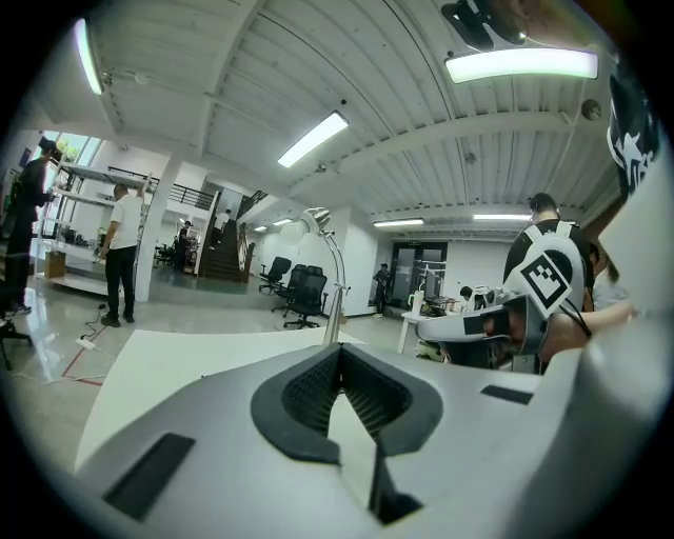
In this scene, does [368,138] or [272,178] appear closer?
[368,138]

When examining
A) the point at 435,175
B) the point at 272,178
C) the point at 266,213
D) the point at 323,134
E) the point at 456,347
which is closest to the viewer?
the point at 456,347

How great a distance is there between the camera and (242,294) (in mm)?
3208

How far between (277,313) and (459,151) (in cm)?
422.6

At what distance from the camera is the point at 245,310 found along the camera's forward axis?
294.7cm

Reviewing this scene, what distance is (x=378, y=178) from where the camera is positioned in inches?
101.94

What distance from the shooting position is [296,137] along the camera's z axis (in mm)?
1890

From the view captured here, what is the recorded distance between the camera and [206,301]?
8.390ft

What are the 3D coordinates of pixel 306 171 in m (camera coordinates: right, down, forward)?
(-0.595, -1.822, 2.698)

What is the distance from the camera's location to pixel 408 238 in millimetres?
4740

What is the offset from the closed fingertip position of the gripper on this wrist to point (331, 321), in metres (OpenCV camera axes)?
(-0.029, 0.100, 0.326)

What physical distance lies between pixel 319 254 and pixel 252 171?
252.2cm

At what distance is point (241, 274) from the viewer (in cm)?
464.9

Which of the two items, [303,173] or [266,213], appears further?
[266,213]

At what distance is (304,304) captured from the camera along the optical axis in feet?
9.03

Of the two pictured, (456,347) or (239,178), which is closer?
(456,347)

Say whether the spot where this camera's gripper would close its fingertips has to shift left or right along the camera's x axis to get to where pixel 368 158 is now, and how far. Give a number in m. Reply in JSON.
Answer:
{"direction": "right", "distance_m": 0.400}

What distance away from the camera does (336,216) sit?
157.39 inches

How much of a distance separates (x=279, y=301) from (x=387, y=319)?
3110mm

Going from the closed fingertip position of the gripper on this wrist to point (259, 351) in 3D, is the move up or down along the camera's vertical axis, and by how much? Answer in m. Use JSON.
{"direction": "down", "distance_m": 0.205}

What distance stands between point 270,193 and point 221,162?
3.919 feet

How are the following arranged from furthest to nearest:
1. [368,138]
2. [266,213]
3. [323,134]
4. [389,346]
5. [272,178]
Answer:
[266,213]
[272,178]
[389,346]
[368,138]
[323,134]

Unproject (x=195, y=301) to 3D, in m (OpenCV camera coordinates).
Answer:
(-2.744, 0.655, 2.406)

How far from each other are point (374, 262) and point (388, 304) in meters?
1.56

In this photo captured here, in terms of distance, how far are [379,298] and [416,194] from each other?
10.540 ft

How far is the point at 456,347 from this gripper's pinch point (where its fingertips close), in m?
0.15

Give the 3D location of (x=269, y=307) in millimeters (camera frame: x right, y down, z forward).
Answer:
(-1612, 940, 3458)
